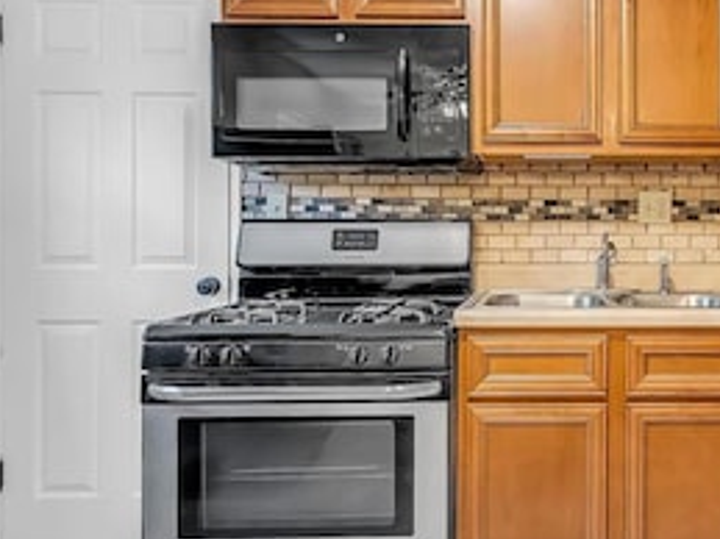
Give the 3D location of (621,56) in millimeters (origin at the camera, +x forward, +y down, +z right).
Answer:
(2477, -649, 789)

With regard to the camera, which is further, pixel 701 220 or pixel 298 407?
pixel 701 220

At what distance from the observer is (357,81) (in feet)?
8.61

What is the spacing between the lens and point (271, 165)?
300 centimetres

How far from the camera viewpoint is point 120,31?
324 centimetres

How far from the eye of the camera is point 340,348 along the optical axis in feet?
7.46

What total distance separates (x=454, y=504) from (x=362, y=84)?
1252 mm

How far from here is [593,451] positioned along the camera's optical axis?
2.25 metres

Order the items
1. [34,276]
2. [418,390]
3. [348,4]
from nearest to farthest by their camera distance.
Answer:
[418,390], [348,4], [34,276]

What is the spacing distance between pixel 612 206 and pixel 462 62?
743mm

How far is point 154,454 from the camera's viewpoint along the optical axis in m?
2.36

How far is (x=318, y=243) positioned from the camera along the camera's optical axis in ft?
9.75

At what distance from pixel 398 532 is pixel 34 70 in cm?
210

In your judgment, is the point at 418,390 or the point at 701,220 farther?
the point at 701,220

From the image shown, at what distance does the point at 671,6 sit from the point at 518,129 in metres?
0.60

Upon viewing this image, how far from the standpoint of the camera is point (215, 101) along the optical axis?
2690 mm

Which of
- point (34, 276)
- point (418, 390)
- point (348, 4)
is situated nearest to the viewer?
point (418, 390)

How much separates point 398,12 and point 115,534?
2068mm

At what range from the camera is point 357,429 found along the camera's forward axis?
2.28 metres

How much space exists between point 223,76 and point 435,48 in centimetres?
63

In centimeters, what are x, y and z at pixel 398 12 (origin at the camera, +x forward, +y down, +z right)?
(261, -78, 13)

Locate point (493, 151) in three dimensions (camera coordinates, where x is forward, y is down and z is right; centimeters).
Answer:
(258, -36, 41)
